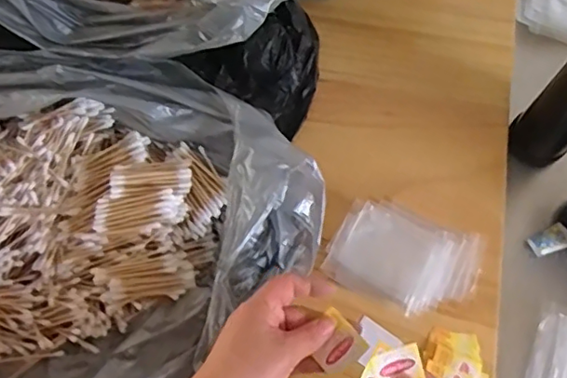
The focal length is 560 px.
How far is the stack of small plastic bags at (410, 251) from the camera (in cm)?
55.7
